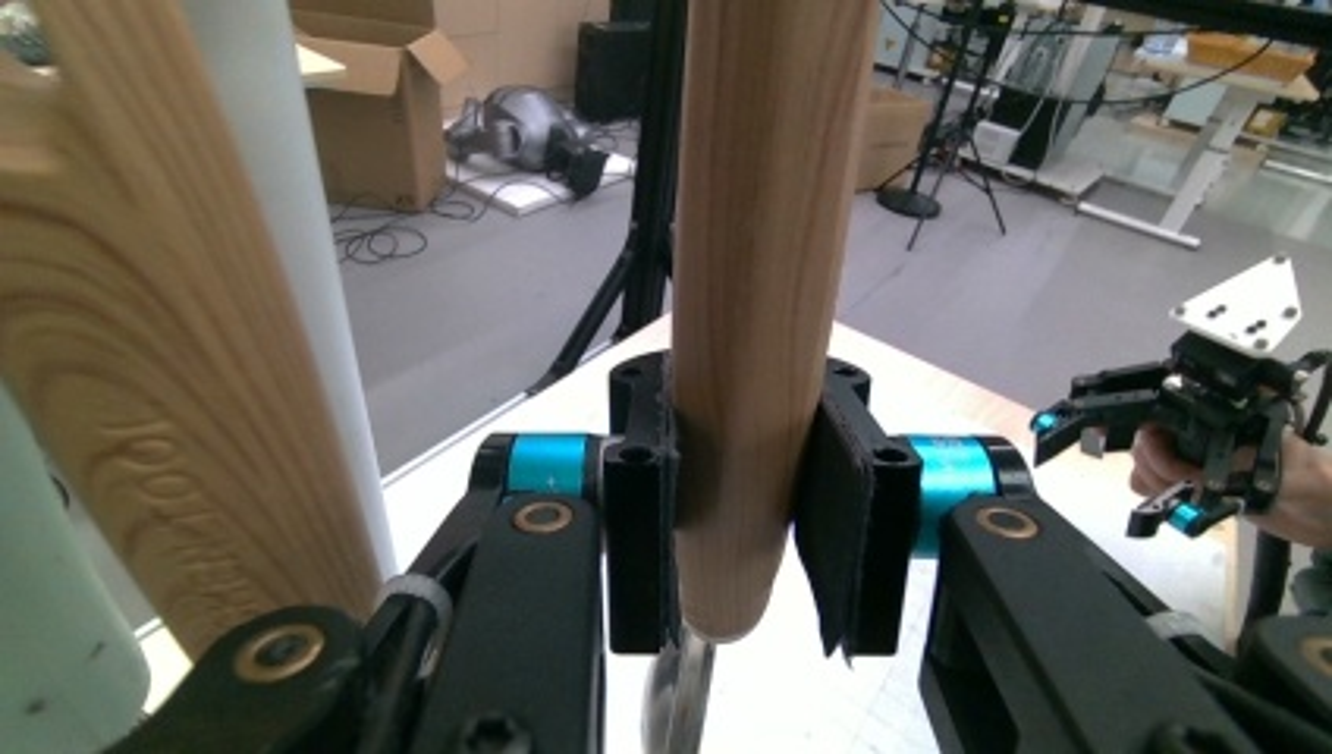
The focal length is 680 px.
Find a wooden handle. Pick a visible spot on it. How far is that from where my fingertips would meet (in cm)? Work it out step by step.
Where the fingertips would meet: pixel (724, 420), depth ~ 11.4 cm
Wooden handle: pixel (780, 51), depth ~ 6.5 cm
Forward = object depth - fingertip depth = 6.5 - 11.4 = -4.9 cm
Right of the fingertips ~ 0.1 cm
Down from the fingertips ~ -3.8 cm
Total distance = sqrt(forward**2 + right**2 + down**2) = sqrt((-4.9)**2 + 0.1**2 + (-3.8)**2) = 6.2 cm
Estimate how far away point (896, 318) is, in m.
2.167
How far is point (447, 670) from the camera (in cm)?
5.2
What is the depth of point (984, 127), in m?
3.367
